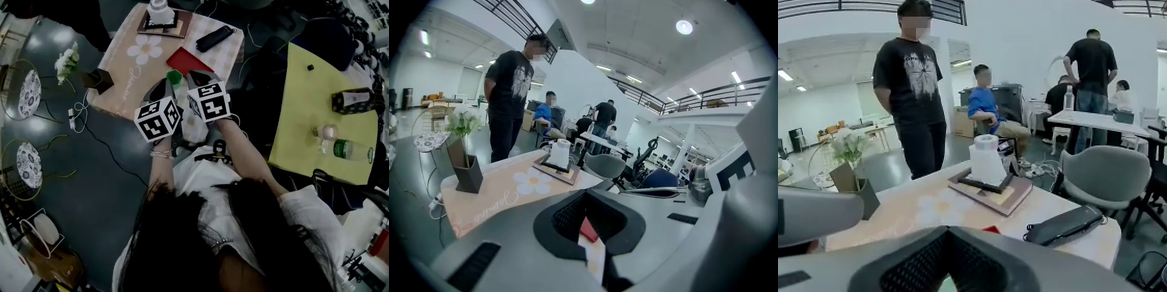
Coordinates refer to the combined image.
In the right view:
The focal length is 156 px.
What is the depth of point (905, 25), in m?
0.80
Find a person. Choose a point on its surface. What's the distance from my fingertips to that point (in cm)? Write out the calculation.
Where the fingertips would meet: pixel (942, 220), depth ≈ 10.7 cm
Person: pixel (914, 89), depth ≈ 87.6 cm
Ahead = object depth - fingertip depth = 87.6 - 10.7 = 76.9 cm
Right of the fingertips ≈ -21.5 cm
Down from the fingertips ≈ -39.2 cm
Straight-line distance = sqrt(ahead^2 + right^2 + down^2) = sqrt(76.9^2 + (-21.5)^2 + (-39.2)^2) = 89.0 cm
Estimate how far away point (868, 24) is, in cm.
210.5
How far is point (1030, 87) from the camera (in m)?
2.81
